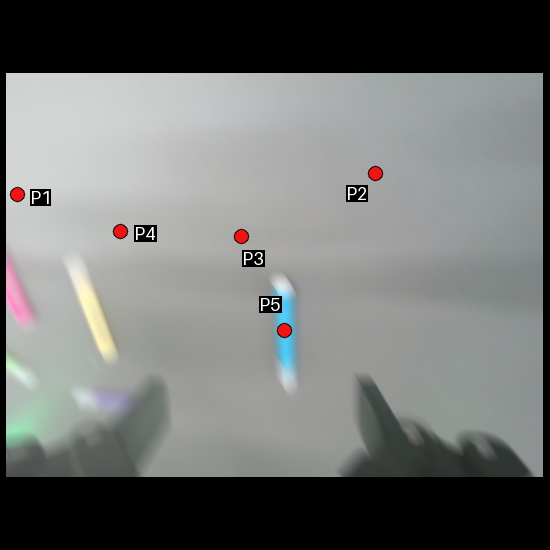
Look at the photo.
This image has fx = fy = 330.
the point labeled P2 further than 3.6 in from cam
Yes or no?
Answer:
Yes
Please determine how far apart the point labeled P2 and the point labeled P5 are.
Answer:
approx 6 in
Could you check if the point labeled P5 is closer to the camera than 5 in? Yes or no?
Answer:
No
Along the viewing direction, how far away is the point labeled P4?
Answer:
11 in.
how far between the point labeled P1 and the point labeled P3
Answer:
8 in
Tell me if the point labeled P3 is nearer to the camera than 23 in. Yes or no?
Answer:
Yes
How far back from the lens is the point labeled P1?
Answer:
11 in, roughly.
